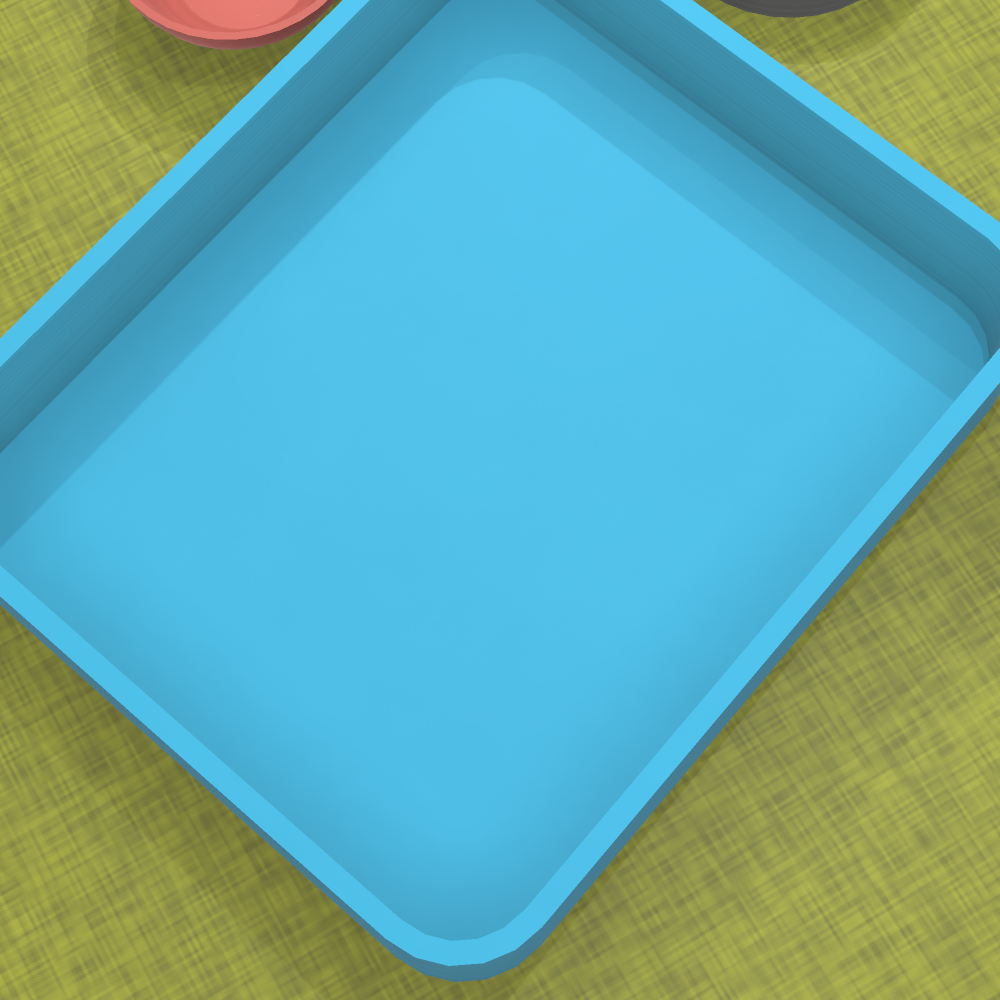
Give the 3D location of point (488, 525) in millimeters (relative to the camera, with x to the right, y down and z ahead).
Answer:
(-4, 9, 704)

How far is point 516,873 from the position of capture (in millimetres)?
666

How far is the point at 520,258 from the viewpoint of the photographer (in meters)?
0.737

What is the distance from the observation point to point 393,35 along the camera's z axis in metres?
0.751

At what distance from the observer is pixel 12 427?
709mm

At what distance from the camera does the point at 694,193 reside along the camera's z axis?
744 mm

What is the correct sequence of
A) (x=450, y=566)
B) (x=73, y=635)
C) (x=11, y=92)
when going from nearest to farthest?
(x=73, y=635) < (x=450, y=566) < (x=11, y=92)

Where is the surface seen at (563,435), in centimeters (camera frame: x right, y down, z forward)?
(2.2, -2.3, 71.5)

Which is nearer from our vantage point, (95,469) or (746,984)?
(746,984)

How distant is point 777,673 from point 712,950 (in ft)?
0.314

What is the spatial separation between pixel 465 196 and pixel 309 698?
0.195m

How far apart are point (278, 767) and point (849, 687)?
195 millimetres

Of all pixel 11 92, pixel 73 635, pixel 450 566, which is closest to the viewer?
pixel 73 635

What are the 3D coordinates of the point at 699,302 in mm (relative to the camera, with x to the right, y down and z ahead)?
(72, -71, 731)

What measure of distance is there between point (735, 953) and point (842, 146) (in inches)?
10.91

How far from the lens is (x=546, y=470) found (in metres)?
0.711

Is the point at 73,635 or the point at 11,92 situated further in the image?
the point at 11,92

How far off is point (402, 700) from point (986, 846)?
0.200m

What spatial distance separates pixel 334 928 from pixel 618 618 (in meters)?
0.141

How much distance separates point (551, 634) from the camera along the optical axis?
2.270ft

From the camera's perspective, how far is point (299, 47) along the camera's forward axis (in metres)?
0.710

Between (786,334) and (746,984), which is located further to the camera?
(786,334)

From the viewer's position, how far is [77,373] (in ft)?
2.371
